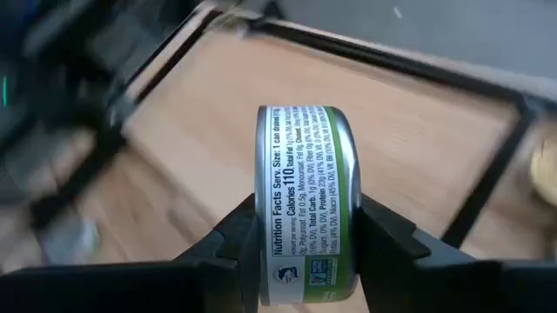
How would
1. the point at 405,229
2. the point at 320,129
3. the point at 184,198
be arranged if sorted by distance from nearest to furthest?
the point at 405,229, the point at 320,129, the point at 184,198

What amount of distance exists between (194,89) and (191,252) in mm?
338

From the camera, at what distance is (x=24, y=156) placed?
2.439 feet

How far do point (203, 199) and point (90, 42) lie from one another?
0.728 m

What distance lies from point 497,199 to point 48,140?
96.8cm

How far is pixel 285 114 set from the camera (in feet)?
0.340

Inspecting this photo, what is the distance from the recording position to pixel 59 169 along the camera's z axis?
65.4 cm

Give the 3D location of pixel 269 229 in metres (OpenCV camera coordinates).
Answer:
(-0.004, 0.021, 0.085)

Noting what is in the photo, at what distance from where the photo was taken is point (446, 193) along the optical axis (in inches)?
8.08

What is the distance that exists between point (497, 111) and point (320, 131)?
1.220ft

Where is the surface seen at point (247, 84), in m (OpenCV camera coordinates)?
(-0.043, -0.087, 0.336)

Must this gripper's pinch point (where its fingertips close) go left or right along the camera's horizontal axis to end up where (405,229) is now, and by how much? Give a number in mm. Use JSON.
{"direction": "right", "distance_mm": 21}

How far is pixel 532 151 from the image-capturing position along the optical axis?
1.001 ft

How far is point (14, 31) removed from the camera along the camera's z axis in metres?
0.720

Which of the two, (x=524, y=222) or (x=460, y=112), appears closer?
(x=460, y=112)

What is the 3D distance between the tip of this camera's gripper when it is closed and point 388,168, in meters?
0.142

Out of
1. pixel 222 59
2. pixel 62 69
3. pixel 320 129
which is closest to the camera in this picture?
pixel 320 129

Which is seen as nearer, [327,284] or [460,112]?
[327,284]

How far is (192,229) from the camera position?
45.0cm

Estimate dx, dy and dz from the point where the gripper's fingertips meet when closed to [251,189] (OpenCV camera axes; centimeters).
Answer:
(-4.1, 1.2, 15.9)

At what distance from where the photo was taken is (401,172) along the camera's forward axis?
0.734 feet

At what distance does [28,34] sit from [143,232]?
633 millimetres

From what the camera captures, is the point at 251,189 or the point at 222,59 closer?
the point at 251,189

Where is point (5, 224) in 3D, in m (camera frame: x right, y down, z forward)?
(-0.610, 0.147, 0.614)

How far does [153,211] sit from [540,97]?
59.1cm

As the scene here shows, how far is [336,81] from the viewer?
0.951 feet

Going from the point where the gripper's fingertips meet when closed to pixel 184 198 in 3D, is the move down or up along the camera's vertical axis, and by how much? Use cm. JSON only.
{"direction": "down", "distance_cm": 5.2}
